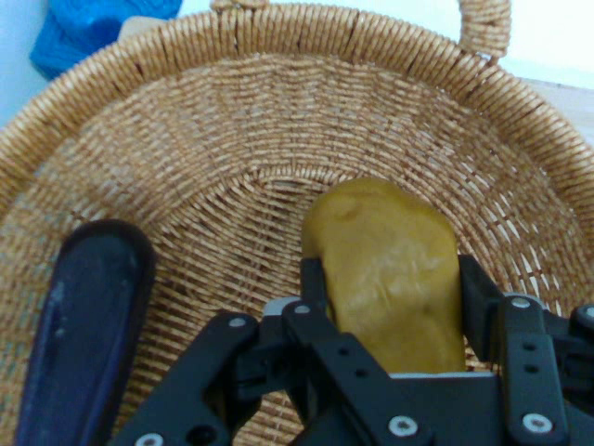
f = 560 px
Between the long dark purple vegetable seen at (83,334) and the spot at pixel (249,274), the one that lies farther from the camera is the spot at pixel (249,274).
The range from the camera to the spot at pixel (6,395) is 0.242 m.
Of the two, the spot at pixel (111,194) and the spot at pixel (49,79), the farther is the spot at pixel (49,79).
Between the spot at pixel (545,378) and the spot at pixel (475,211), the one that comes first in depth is the spot at pixel (545,378).
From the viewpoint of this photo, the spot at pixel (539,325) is 0.132 m away.
